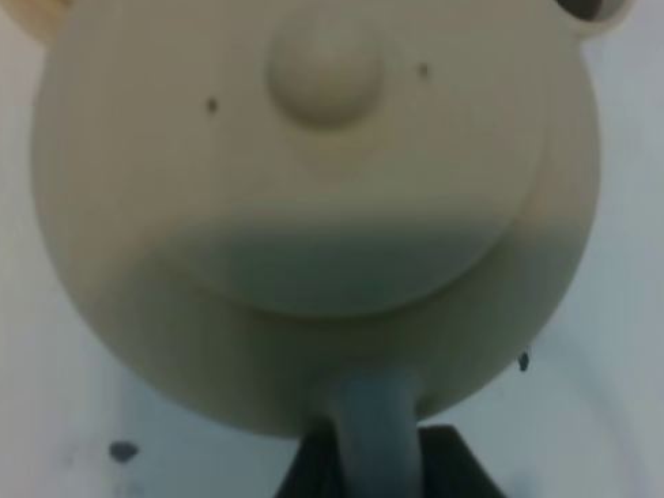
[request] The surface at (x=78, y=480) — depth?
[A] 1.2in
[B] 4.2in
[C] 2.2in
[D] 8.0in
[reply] D
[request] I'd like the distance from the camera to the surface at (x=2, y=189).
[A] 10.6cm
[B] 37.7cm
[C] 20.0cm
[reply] C
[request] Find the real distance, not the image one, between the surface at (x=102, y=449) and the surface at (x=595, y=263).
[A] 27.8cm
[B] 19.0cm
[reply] B
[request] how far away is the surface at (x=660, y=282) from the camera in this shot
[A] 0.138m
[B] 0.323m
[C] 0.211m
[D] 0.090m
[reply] B
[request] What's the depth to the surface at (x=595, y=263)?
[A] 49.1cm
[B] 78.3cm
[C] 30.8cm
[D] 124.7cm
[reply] C
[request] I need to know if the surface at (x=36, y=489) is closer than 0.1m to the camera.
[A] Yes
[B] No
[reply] B
